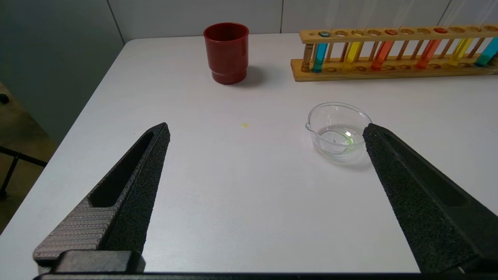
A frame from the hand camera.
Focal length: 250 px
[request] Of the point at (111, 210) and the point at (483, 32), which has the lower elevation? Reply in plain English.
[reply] It's the point at (483, 32).
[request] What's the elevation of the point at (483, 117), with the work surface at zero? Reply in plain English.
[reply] Its height is 0.0 inches.
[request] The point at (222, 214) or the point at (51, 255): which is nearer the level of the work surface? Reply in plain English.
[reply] It's the point at (222, 214).
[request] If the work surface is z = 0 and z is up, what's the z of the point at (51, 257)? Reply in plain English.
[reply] It's 8.7 inches up.
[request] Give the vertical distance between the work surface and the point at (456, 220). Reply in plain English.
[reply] Its height is 8.6 inches.
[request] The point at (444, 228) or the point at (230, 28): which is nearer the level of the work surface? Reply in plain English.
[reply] It's the point at (230, 28).
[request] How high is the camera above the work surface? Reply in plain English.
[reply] The camera is at 11.2 inches.
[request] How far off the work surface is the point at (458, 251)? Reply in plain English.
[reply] Its height is 8.5 inches.
